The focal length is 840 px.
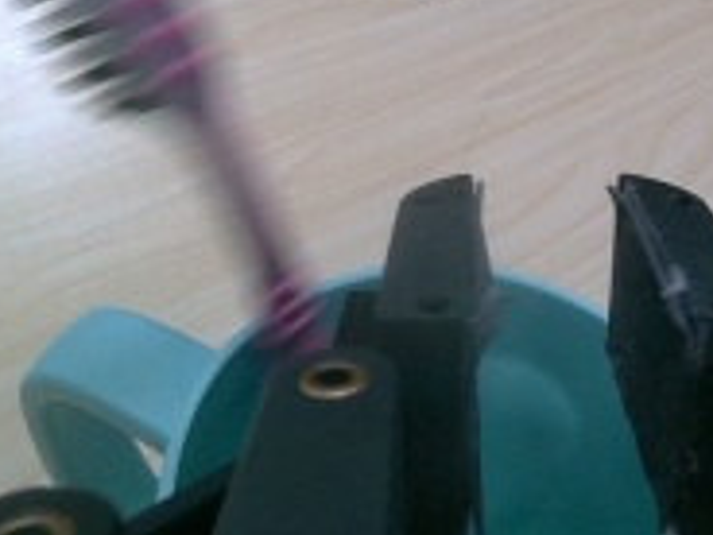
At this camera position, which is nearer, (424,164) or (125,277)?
(125,277)

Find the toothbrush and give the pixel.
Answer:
[153,52]

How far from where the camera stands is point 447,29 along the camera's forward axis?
365 mm

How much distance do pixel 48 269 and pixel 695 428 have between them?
0.212m

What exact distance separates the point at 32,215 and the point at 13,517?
21.4cm

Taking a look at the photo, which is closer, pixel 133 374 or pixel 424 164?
pixel 133 374

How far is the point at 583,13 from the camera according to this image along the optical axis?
0.395 metres

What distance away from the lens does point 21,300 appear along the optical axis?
0.244 meters

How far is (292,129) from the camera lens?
30.5cm

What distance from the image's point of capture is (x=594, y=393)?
5.99 inches

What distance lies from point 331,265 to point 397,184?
46 millimetres

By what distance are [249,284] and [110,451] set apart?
104 mm

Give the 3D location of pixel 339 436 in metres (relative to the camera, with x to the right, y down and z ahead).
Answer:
(-0.001, 0.013, 0.066)

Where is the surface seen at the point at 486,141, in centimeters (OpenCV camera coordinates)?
(5.1, -4.9, 32.1)

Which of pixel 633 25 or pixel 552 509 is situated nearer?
pixel 552 509

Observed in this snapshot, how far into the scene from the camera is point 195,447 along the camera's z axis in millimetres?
105

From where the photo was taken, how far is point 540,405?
161 mm

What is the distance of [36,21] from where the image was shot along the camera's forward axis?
0.317 metres
